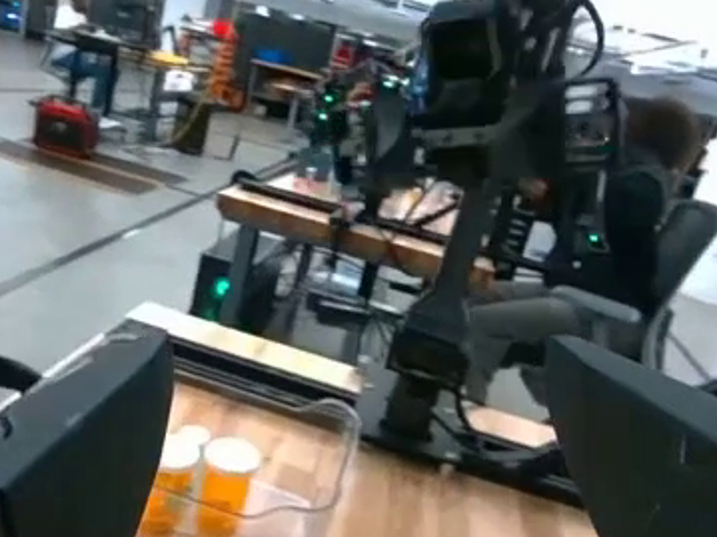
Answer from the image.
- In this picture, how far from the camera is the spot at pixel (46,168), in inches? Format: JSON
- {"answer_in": 186.3}
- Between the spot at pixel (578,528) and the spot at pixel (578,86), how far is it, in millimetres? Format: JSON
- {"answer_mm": 489}
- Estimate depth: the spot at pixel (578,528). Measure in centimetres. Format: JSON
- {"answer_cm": 70.9}
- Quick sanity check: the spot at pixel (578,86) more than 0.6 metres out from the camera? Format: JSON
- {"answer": false}
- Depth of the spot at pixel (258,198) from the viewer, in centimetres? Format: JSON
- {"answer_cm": 185.1}
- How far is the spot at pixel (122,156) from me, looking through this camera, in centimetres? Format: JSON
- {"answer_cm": 544.0}
